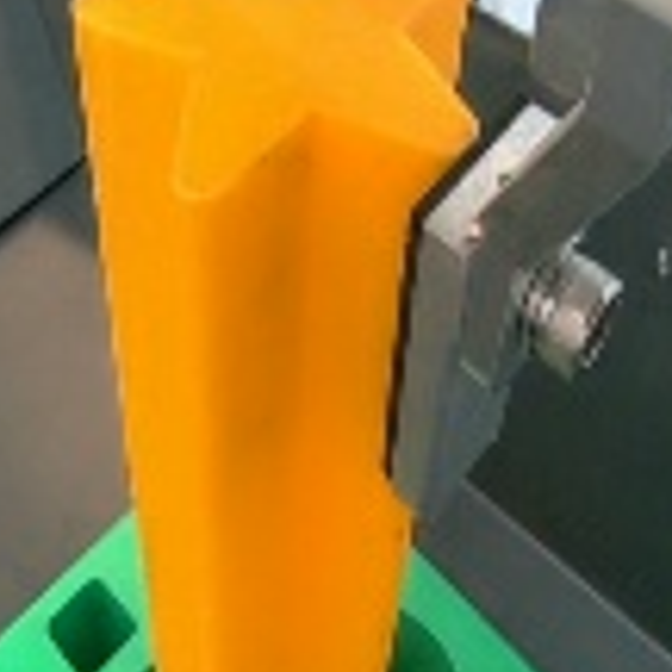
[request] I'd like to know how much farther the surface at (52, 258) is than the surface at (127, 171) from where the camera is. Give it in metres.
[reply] 0.411
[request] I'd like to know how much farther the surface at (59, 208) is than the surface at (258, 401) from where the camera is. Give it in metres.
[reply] 0.425
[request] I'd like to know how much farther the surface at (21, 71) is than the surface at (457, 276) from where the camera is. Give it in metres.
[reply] 0.450
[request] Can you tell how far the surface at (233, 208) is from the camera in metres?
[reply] 0.116
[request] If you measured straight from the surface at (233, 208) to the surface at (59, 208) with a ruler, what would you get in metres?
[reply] 0.473
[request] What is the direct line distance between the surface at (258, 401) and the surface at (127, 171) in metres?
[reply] 0.030
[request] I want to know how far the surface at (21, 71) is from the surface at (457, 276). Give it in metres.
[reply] 0.502
